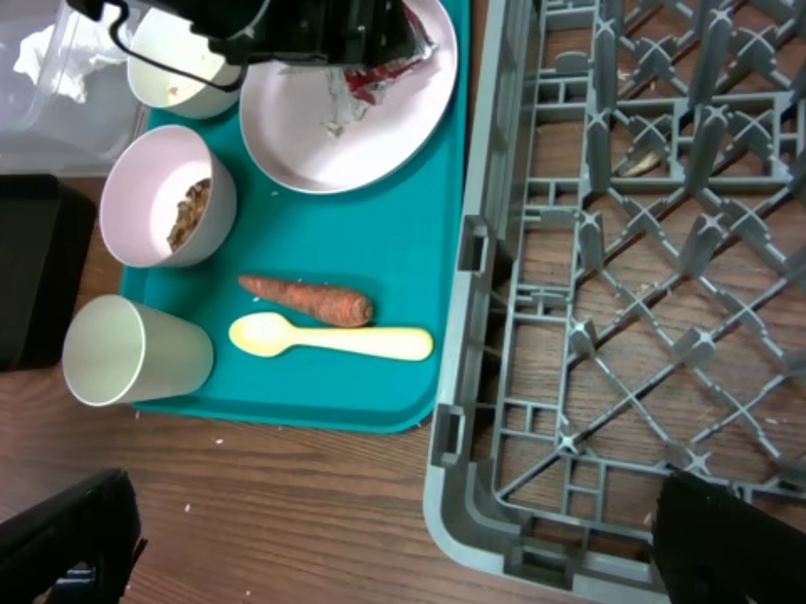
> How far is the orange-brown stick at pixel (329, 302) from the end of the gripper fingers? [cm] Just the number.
29.2
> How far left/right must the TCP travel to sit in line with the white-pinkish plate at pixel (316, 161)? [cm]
6.5 to the left
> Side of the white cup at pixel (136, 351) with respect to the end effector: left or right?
left
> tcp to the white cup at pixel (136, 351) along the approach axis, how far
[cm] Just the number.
26.1
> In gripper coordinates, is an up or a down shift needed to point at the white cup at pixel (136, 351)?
down
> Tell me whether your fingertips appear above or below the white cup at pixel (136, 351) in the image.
below
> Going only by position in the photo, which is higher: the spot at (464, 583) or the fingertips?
the fingertips
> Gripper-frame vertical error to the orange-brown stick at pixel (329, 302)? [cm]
9.0 down
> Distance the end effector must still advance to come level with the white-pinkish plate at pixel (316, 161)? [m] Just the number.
0.369
